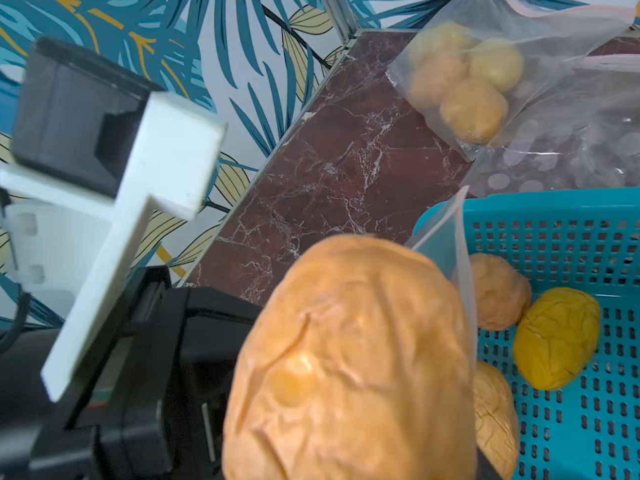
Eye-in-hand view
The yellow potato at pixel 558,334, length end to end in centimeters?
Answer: roughly 8.4 centimeters
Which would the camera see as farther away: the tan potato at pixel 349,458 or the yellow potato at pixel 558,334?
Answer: the yellow potato
